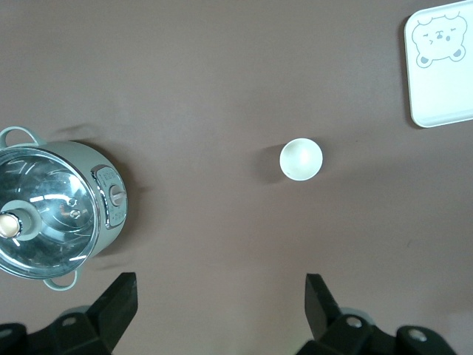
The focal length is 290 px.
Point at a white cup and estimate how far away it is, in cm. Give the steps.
Location: (301, 157)
Edges: (279, 159), (322, 159)
Apparent span = 322 - 279 = 43 px
Physical span ≈ 8.1 cm
Distance from the camera = focal length × physical span / apparent span = 290 × 8.1 / 43 = 54.6 cm
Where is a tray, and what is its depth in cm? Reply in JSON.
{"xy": [437, 32], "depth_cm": 54.8}
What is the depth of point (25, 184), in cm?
52.8
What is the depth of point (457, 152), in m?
0.589
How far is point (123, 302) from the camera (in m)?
0.137
